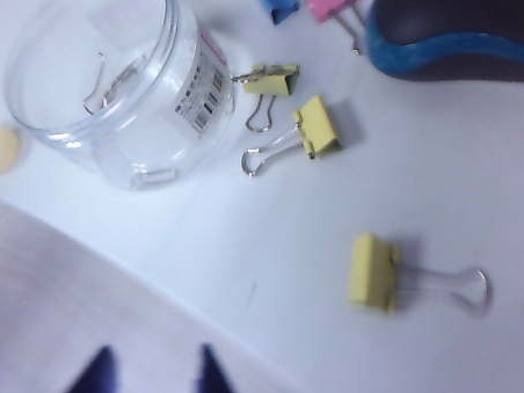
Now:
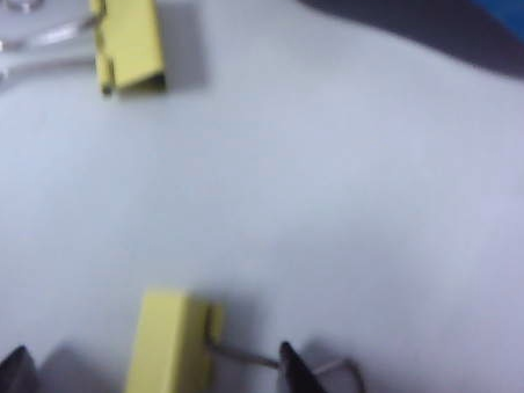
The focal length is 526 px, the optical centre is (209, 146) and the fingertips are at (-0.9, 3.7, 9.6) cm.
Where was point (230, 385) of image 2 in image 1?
[409, 284]
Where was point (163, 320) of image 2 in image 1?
[361, 248]
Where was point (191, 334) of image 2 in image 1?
[379, 255]
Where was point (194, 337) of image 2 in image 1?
[381, 258]
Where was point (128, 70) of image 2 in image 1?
[319, 143]
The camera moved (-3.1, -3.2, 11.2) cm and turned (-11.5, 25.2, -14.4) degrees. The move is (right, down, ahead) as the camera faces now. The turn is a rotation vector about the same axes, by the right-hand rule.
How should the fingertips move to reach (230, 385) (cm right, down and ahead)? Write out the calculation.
Same point in image 1: (409, 284)
Lens distortion: small
Without the rotation = (409, 284) rotated by (11.5, -25.2, 14.4) degrees = (144, 184)
Shift in y = 184 - 385 = -201 px
Pixels from centre = 184 - 146 = 38 px
Depth = (focal length × move down - pixels from centre × move ahead) / shift = (526 × (-3.2) - 38 × 11.2) / (-201) = (-1683.2 - 425.6) / (-201) = -2108.8 / (-201) = 10.5 cm
Right of the camera = (x - centre x) × depth / focal length = (230 - 209) × 10.5 / 526 = 0.4 cm
Down from the camera = (y - centre y) × depth / focal length = (385 - 146) × 10.5 / 526 = 4.8 cm
From the fingertips = (right, down, depth) - fingertips = (0.4, 4.8, 10.5) - (-0.9, 3.7, 9.6) = (1.3, 1.1, 0.9) cm
If I closed now, would that point be between the fingertips? maybe
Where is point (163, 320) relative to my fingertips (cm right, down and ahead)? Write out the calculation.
Same point in image 1: (361, 248)
Lens distortion: small
Without the rotation = (361, 248) rotated by (11.5, -25.2, 14.4) degrees = (110, 144)
Shift in y = 144 - 320 = -176 px
Pixels from centre = 144 - 146 = -2 px
Depth = (focal length × move down - pixels from centre × move ahead) / shift = (526 × (-3.2) - (-2) × 11.2) / (-176) = (-1683.2 - (-22.4)) / (-176) = -1660.8 / (-176) = 9.4 cm
Right of the camera = (x - centre x) × depth / focal length = (163 - 209) × 9.4 / 526 = -0.8 cm
Down from the camera = (y - centre y) × depth / focal length = (320 - 146) × 9.4 / 526 = 3.1 cm
From the fingertips = (right, down, depth) - fingertips = (-0.8, 3.1, 9.4) - (-0.9, 3.7, 9.6) = (0.1, -0.6, -0.2) cm
If I closed now, would that point be between the fingertips? yes
